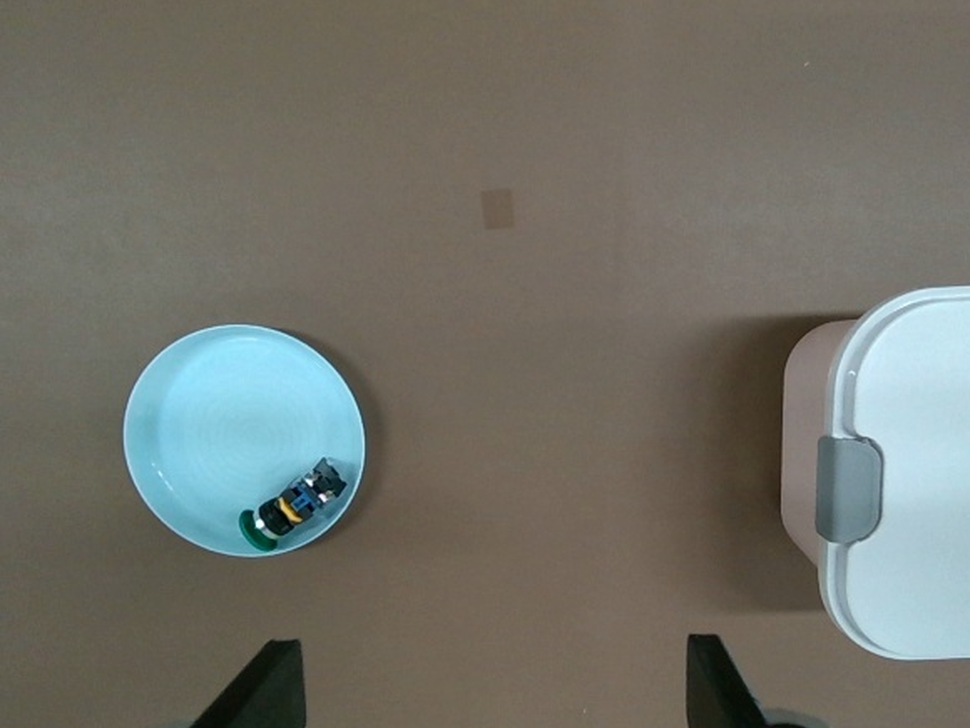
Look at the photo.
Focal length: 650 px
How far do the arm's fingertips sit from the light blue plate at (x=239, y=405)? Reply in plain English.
Around 42.2 centimeters, I'd say.
